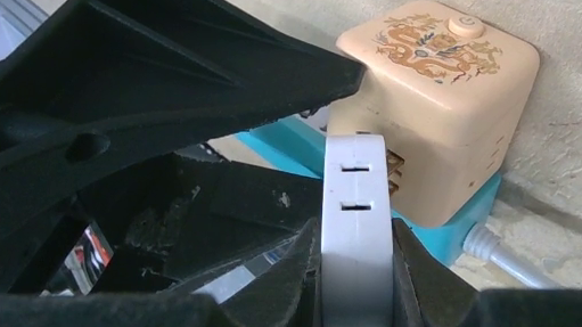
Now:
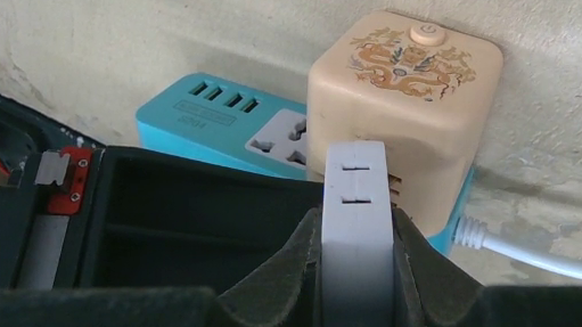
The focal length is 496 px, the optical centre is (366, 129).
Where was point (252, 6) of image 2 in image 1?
[293, 17]
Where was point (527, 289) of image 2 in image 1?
on the gripper
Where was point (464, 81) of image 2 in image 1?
moved
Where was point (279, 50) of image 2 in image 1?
hidden
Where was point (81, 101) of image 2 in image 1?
hidden
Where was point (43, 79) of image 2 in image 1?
hidden
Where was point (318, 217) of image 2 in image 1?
on the gripper
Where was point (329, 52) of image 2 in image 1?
moved
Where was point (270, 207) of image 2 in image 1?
moved
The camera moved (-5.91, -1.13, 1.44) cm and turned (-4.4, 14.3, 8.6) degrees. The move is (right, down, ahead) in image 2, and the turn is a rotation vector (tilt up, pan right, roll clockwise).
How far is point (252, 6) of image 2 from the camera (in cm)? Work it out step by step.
Same point in image 1: (293, 17)
Lens distortion: small
With the camera's turn undone = (293, 17) rotated by (4.4, -14.3, -8.6) degrees = (135, -11)
Parallax in x = 135 - 252 = -117 px
Pixels from centre = 135 - 366 = -231 px
Depth = (focal length * move right - pixels from centre * move ahead) / parallax = (496 * (-5.91) - (-231) * 1.44) / (-117) = (-2931.36 - (-332.64)) / (-117) = -2598.72 / (-117) = 22.2 cm
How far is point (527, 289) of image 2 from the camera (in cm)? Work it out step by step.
Same point in image 1: it moves with the camera, so can't triangulate
Depth ~ 3.5 cm
